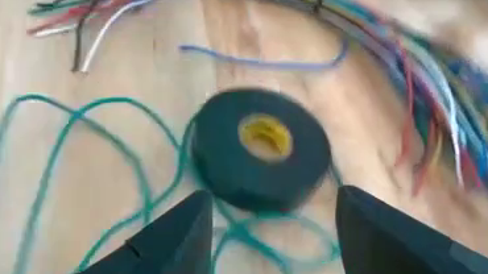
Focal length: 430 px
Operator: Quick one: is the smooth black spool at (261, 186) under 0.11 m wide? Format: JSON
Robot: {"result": true}
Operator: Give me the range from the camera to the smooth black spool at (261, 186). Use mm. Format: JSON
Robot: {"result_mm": 221}
